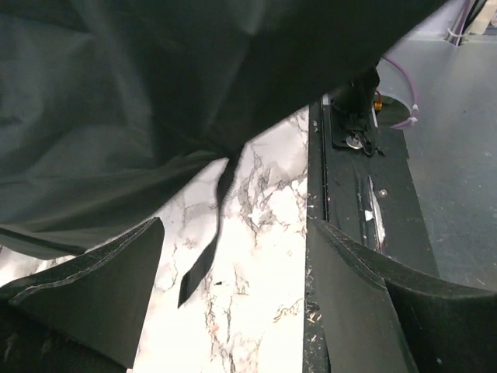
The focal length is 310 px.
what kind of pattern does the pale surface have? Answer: marble-like veining
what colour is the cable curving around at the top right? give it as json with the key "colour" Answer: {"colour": "purple"}
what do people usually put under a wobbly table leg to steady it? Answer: a folded piece of paper or card
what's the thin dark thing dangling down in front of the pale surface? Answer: a strap
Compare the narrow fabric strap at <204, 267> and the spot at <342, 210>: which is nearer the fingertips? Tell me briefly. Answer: The narrow fabric strap is nearer.
